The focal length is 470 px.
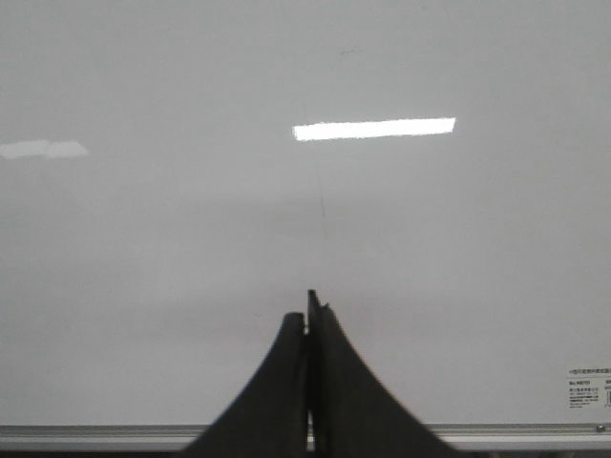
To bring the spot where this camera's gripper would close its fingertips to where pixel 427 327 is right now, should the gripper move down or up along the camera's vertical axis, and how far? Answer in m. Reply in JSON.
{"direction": "down", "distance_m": 0.050}

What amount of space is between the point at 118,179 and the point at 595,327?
0.370 m

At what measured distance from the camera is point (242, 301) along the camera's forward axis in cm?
35.8

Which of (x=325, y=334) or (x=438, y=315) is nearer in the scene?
(x=325, y=334)

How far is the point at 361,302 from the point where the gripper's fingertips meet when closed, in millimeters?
241

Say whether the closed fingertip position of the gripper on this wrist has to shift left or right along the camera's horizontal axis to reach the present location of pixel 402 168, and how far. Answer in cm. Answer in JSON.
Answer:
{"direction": "right", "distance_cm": 6.6}

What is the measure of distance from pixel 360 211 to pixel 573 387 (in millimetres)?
209

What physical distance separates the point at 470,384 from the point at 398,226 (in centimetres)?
13.4

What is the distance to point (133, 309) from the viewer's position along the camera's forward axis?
0.364m

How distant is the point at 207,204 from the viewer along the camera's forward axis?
1.144 ft

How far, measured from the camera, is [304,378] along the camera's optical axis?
0.277 ft

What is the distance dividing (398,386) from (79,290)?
25.7cm

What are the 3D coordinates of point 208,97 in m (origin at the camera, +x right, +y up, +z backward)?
(-0.073, 0.088, -0.338)

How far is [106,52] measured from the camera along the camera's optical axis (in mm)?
340

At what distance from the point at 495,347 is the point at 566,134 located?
16.2cm

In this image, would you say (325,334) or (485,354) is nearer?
(325,334)

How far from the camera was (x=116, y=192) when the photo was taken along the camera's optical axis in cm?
35.2

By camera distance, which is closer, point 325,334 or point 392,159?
point 325,334

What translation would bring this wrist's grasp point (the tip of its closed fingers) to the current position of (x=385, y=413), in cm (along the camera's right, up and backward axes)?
(1.1, 0.2, 4.5)

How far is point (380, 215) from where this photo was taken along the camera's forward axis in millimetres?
342

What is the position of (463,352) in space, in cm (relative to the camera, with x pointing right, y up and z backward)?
(11.7, -10.1, -35.5)

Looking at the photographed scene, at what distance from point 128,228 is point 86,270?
0.048m

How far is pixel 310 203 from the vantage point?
0.344 m

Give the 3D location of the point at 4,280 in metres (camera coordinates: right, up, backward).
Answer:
(-0.237, -0.047, -0.366)

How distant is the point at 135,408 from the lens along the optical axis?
1.234 feet
